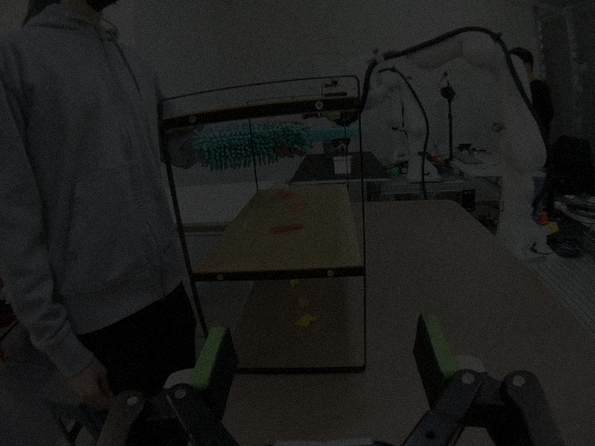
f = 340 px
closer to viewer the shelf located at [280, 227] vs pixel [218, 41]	the shelf located at [280, 227]
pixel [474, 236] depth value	785mm
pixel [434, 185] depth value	1984mm
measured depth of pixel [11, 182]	296mm
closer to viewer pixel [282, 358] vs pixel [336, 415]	pixel [336, 415]
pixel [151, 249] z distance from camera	504mm
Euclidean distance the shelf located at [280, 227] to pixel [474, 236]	564mm
